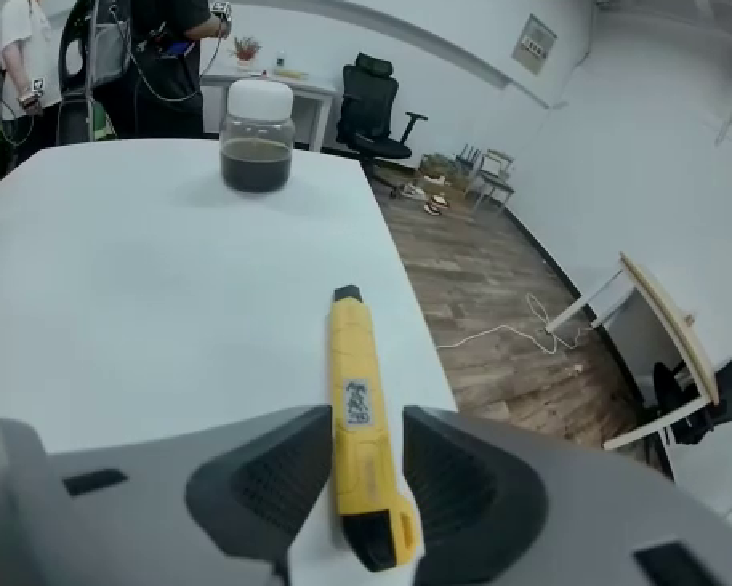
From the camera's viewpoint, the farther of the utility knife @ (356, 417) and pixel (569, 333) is pixel (569, 333).
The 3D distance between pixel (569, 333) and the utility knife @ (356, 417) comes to 2.20 metres.
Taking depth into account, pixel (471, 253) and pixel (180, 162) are 1.96 metres apart.
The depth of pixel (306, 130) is 2.10 metres.
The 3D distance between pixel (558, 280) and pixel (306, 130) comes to 2.96 metres.
